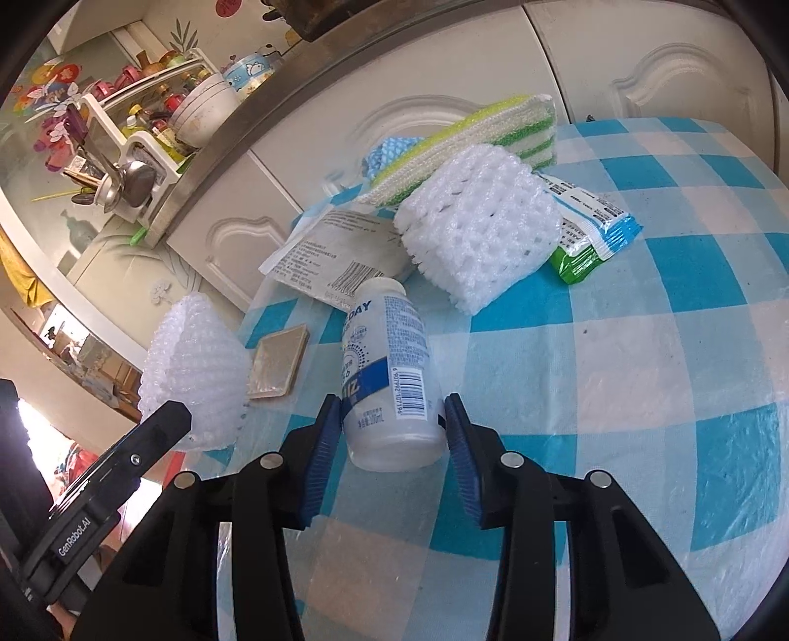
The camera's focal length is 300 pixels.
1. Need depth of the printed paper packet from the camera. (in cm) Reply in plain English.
In camera coordinates, the printed paper packet has a depth of 22.2 cm.
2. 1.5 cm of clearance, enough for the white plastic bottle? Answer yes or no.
no
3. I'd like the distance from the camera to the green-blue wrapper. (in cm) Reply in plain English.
Relative to the camera, the green-blue wrapper sits at a depth of 14.1 cm.
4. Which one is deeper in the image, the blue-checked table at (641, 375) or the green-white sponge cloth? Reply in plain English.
Between the green-white sponge cloth and the blue-checked table, the greater distance from the camera belongs to the green-white sponge cloth.
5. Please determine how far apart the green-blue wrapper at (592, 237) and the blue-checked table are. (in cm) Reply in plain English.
Measured point to point, the green-blue wrapper and the blue-checked table are 8.3 cm apart.
